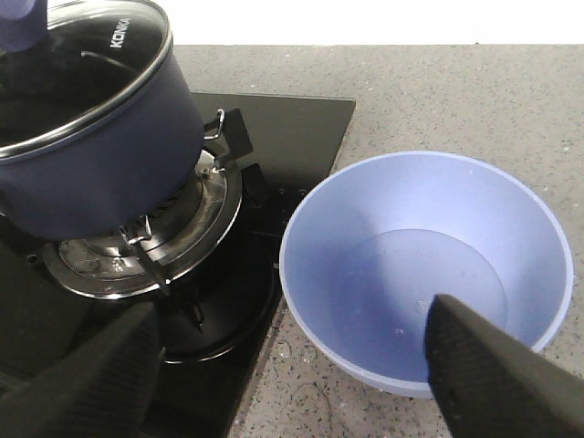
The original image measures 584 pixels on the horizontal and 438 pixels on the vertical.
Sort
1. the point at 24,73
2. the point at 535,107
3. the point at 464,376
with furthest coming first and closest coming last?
the point at 535,107 > the point at 24,73 > the point at 464,376

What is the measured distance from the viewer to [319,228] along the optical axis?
0.926 feet

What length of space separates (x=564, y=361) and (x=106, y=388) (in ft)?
0.861

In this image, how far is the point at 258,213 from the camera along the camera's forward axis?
371 millimetres

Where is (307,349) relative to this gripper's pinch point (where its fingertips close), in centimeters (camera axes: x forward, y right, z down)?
(17.3, 0.7, 5.9)

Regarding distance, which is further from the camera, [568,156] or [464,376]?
[568,156]

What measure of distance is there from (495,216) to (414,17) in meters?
0.299

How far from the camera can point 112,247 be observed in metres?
0.345

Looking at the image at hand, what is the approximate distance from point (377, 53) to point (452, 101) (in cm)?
11.5

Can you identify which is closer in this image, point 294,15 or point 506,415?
point 506,415

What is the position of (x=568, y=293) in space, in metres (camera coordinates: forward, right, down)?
(0.208, 0.126, 0.039)

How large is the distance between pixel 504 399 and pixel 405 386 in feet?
0.423

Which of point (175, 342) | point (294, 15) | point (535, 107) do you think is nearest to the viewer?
point (175, 342)

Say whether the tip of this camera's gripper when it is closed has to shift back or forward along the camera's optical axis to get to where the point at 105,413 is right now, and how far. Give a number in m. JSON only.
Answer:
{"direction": "back", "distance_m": 0.033}

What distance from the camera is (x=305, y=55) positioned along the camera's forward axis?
51.6 cm

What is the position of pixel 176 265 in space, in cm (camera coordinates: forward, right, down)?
(33.9, -9.0, 4.3)

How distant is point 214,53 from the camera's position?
1.832ft

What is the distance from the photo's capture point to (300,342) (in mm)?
295

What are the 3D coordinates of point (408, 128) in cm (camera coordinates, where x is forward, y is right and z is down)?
(40.6, 10.2, -7.4)

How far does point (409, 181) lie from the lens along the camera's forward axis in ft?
0.968

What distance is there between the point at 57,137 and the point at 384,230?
209 mm

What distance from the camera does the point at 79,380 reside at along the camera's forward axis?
0.252ft

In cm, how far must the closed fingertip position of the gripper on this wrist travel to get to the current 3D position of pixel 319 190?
16.7

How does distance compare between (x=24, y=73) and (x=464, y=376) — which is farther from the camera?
(x=24, y=73)

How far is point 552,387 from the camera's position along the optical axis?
2.88 inches

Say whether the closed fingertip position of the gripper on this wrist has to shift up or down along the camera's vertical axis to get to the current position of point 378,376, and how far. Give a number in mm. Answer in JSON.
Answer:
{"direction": "down", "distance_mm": 44}

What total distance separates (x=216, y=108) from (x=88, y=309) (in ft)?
0.794
